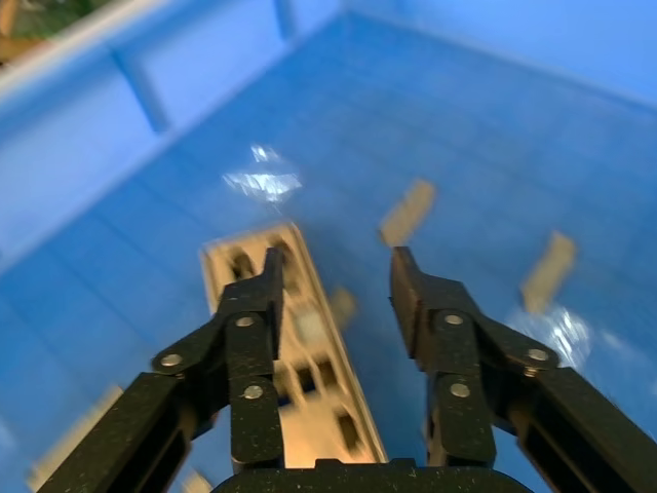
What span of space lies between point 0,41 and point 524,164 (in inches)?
99.80

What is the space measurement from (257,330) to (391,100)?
8.41 inches

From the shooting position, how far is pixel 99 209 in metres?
0.245

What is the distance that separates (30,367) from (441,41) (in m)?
0.316

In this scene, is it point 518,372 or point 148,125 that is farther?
point 148,125

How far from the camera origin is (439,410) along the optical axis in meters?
0.089

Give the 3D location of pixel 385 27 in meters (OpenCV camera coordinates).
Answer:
(0.042, -0.161, 0.331)

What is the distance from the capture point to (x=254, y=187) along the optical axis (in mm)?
249

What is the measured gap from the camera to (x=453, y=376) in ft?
0.323

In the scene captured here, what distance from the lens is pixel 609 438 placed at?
0.275 feet

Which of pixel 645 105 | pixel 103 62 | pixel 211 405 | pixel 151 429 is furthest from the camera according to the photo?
pixel 645 105

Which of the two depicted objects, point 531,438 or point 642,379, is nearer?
point 531,438

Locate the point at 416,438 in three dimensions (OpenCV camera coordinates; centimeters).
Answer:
(3.3, 7.3, 17.1)

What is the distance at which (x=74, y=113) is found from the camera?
219 mm

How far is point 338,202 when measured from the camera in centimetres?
24.0

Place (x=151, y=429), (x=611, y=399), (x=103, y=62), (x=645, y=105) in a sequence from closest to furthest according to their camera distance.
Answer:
(x=151, y=429) < (x=611, y=399) < (x=103, y=62) < (x=645, y=105)

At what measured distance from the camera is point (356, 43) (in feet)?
1.054

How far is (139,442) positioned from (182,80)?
230 millimetres

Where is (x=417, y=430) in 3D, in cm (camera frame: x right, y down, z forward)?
(3.4, 7.1, 17.3)

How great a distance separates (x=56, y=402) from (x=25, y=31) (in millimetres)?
2656

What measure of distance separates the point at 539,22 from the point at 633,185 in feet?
0.376

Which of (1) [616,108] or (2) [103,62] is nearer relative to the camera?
(2) [103,62]

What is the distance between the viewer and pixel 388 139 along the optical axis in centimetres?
26.5
